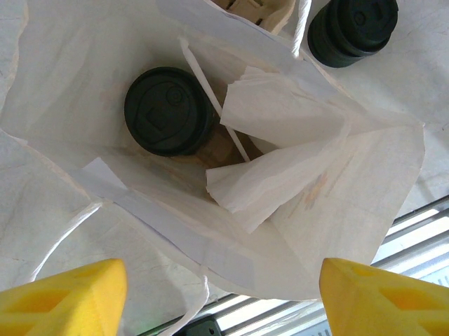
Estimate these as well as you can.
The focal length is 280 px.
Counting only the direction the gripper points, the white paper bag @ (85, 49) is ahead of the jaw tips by 14.6 centimetres.
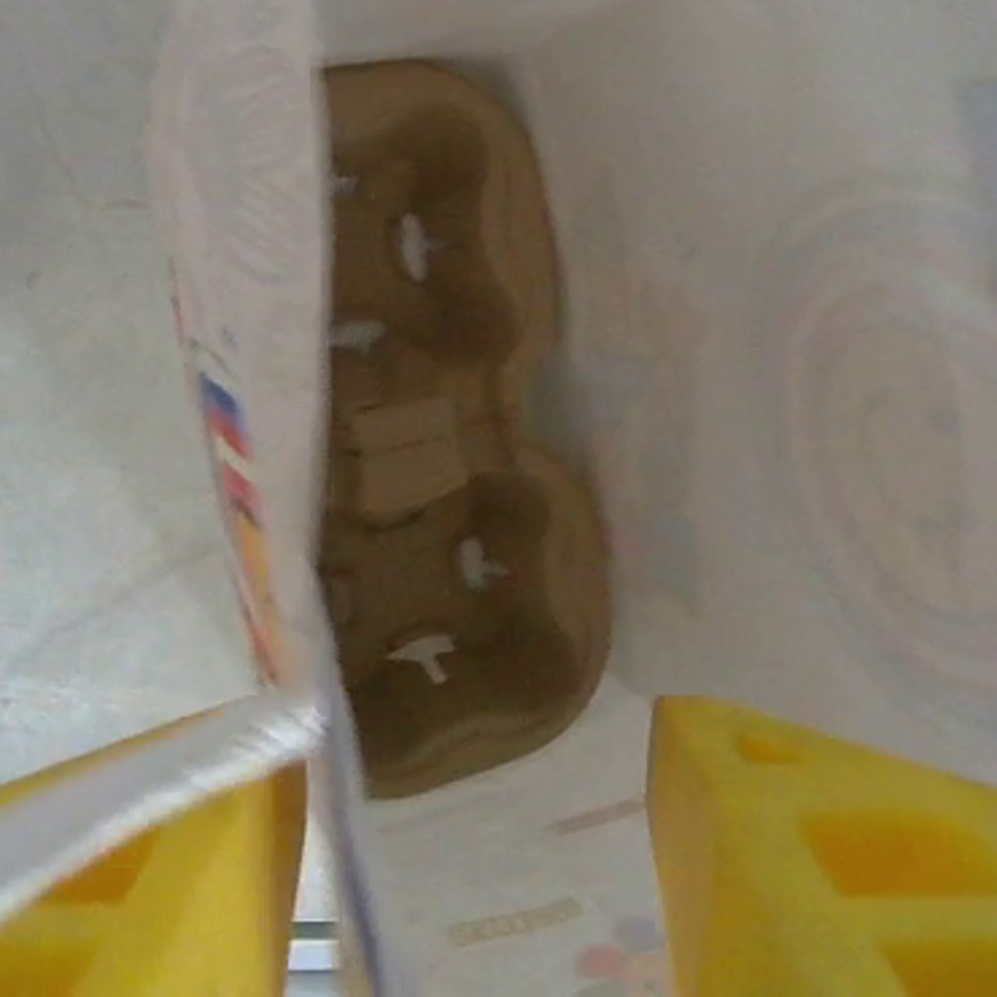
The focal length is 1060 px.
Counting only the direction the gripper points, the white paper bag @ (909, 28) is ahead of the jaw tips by 9.0 centimetres.
